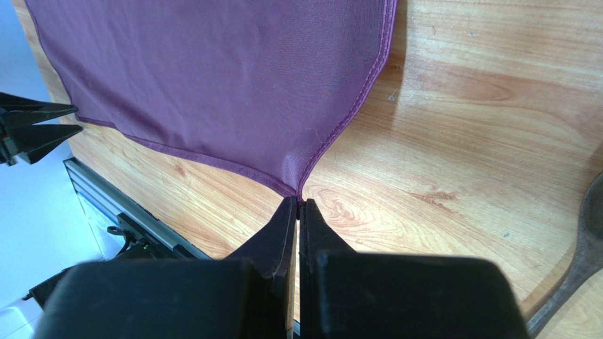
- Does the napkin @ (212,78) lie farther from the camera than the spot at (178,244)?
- nope
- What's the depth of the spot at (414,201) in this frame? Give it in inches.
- roughly 7.0 inches
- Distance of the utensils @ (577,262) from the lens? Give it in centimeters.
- roughly 13.1 centimeters
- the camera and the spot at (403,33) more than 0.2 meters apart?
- nope
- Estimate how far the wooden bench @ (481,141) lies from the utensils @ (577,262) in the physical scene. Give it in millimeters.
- roughly 65 millimeters
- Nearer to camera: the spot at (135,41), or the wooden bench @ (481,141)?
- the wooden bench @ (481,141)
